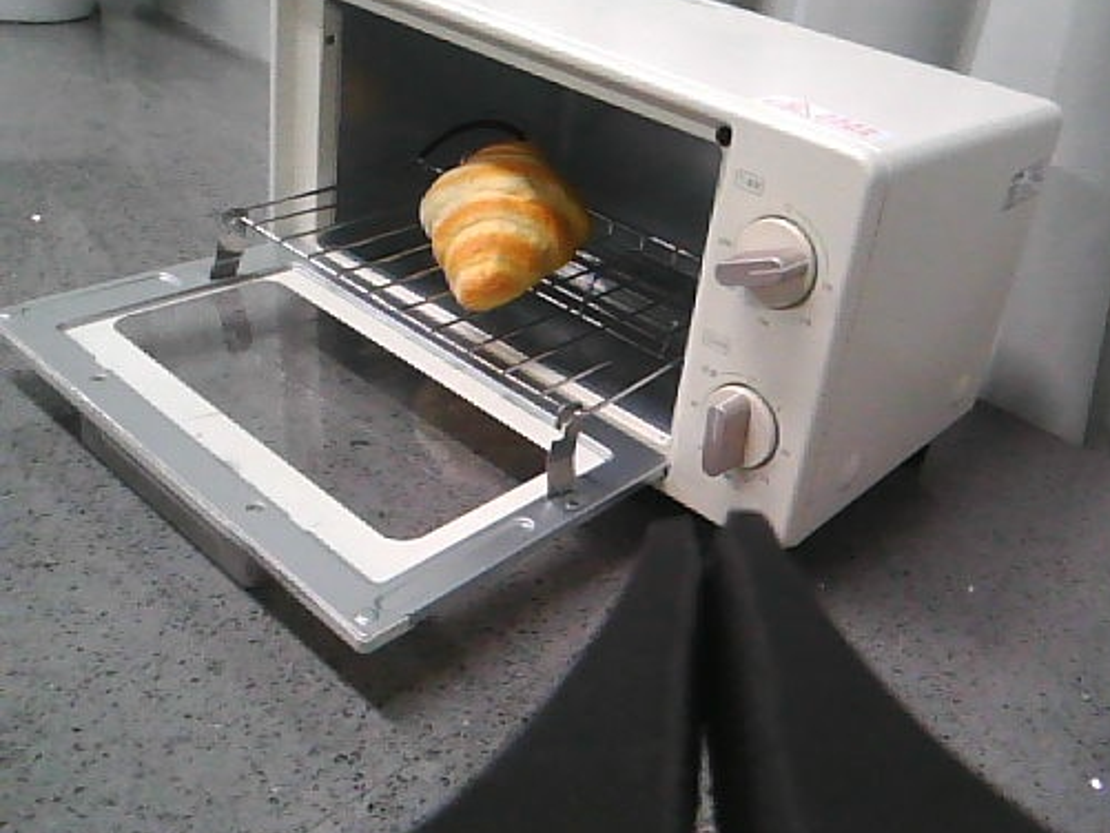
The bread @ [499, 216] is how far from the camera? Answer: Close to 52.4 centimeters.
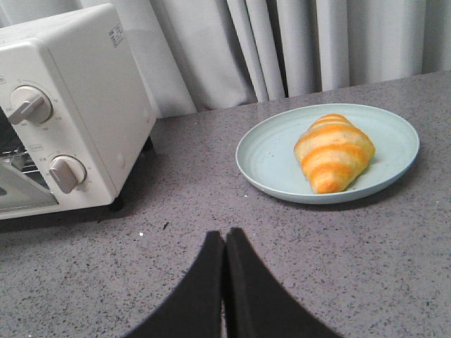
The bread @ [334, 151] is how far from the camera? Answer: Close to 35.5 centimeters.
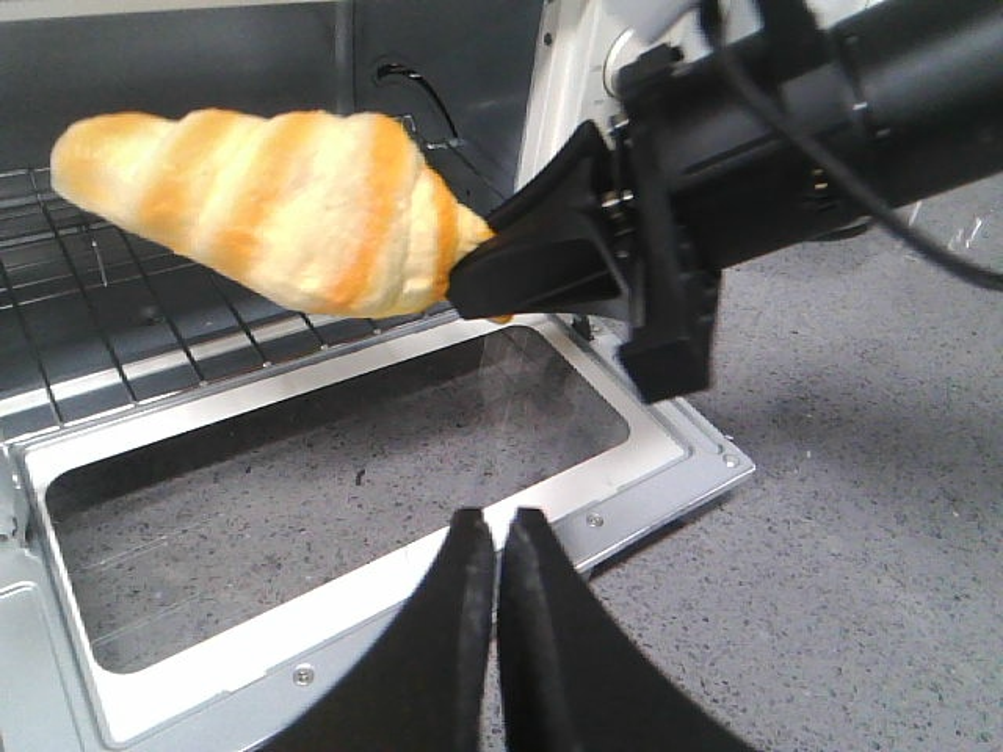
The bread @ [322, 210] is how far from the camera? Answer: Close to 22.3 centimeters.
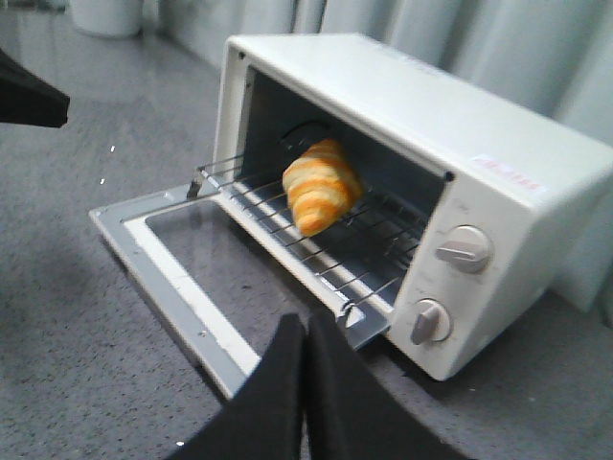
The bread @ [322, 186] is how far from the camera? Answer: Close to 46.4 centimeters.
